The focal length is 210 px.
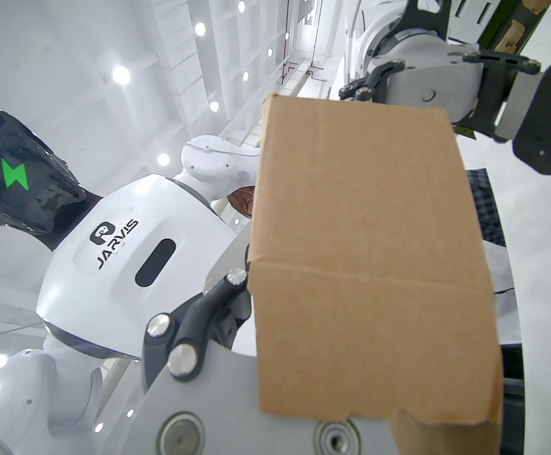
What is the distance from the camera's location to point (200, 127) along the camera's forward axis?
475.5 centimetres

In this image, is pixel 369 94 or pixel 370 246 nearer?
pixel 370 246

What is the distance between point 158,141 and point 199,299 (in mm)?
5037

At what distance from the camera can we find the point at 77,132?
318.4cm

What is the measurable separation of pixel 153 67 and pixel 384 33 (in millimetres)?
5016

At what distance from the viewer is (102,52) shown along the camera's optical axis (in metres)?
2.974

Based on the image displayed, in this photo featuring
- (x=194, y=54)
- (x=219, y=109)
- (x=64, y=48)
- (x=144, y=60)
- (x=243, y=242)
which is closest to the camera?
(x=243, y=242)

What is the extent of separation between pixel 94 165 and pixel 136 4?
2.800 m

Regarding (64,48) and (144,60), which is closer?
(64,48)

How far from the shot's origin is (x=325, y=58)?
6.121 metres

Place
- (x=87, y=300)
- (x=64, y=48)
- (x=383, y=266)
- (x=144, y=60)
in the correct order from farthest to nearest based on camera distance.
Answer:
1. (x=144, y=60)
2. (x=64, y=48)
3. (x=87, y=300)
4. (x=383, y=266)

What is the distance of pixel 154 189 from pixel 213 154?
5.63 inches

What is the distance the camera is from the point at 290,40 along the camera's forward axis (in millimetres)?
5991

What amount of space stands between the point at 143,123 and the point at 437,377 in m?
5.042

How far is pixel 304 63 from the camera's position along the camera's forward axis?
6.351 m

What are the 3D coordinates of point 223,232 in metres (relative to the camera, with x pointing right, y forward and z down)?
(-0.076, 0.344, 0.021)

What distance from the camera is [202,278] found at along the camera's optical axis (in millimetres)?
295

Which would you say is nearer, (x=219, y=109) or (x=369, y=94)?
(x=369, y=94)

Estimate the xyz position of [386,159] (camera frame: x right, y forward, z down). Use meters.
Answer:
(0.044, 0.074, -0.023)

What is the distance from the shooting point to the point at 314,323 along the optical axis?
0.052 meters

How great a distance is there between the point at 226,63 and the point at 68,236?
547.9 centimetres

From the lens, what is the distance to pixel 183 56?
386.9 centimetres

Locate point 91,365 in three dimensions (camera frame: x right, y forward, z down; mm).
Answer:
(-262, 281, 216)
